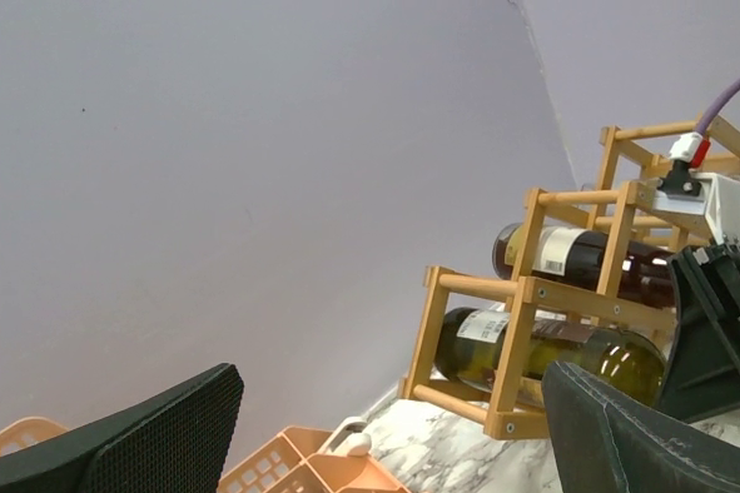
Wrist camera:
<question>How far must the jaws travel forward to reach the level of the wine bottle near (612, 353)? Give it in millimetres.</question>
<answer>Approx. 142 millimetres</answer>
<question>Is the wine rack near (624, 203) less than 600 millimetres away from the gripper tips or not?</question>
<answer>Yep</answer>
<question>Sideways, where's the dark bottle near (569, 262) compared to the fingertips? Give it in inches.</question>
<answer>6.5 inches to the right</answer>
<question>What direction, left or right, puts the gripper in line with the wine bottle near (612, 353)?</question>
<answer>Right</answer>
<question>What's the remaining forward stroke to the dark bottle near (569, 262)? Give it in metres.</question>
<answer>Approx. 0.308 metres</answer>
